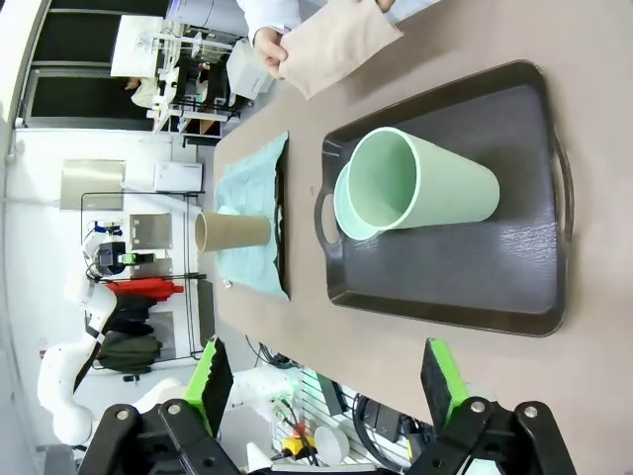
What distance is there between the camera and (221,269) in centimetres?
104.4

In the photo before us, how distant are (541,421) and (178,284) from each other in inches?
177.51

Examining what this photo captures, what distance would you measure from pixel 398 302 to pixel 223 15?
121.98 inches

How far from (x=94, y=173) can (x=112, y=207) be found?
0.478 meters

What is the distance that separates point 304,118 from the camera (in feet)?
2.241

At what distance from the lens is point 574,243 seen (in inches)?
11.58

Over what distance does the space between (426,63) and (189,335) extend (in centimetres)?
447.8

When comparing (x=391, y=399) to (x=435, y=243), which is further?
(x=391, y=399)

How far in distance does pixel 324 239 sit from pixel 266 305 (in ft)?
1.029

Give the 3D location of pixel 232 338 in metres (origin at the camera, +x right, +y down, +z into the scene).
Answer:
(-0.896, 0.939, 3.486)

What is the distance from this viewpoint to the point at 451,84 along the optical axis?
14.69 inches

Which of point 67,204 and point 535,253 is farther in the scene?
point 67,204

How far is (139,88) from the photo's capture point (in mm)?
3357

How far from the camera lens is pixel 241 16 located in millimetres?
2649

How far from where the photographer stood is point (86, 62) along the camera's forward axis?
3.403 metres

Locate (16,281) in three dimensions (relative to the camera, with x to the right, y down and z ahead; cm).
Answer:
(-364.4, 42.1, 316.1)

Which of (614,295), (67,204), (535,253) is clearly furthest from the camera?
(67,204)

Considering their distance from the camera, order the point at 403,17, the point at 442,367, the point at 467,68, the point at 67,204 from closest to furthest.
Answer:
the point at 442,367
the point at 467,68
the point at 403,17
the point at 67,204

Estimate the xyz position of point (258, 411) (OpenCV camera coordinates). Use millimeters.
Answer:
(-193, 507, 1014)

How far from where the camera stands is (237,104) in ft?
10.228

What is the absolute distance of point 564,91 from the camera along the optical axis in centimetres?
28.4

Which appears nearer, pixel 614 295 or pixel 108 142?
pixel 614 295

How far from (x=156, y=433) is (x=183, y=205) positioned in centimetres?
455.5
